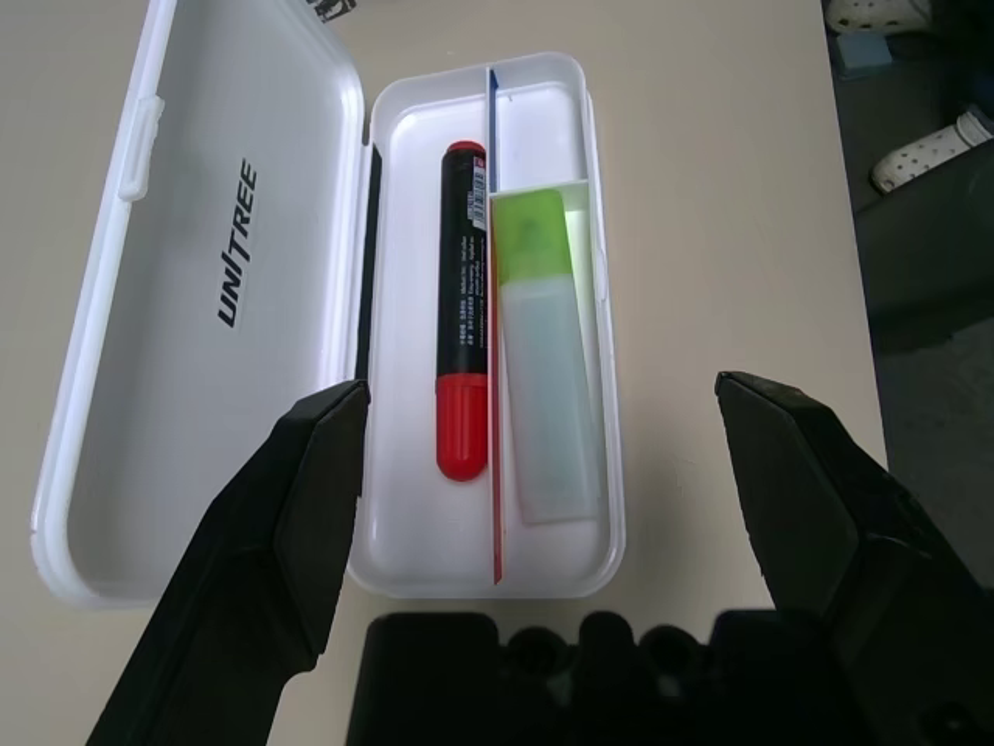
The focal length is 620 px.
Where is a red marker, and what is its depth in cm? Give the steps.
Position in the image: (460, 387)
Opposite edges: (438, 311), (486, 311)
Size in pixels = 486 - 438 = 48 px
Real size ≈ 1.6 cm
Distance = focal length * real size / size in pixels = 620 * 1.6 / 48 = 20.7 cm
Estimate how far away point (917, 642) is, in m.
0.068
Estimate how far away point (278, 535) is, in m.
0.081
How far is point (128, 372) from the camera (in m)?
0.133
